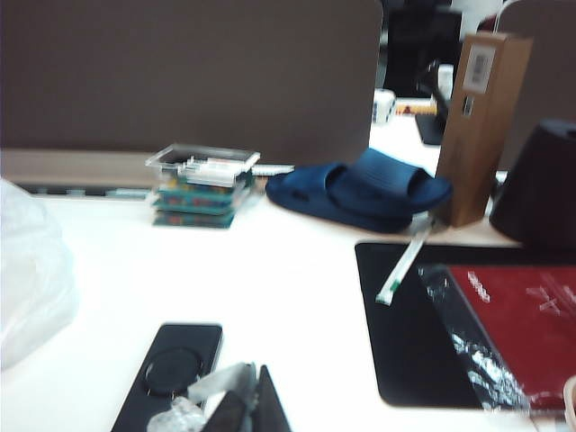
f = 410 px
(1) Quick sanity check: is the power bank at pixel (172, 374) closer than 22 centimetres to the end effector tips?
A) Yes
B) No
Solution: B
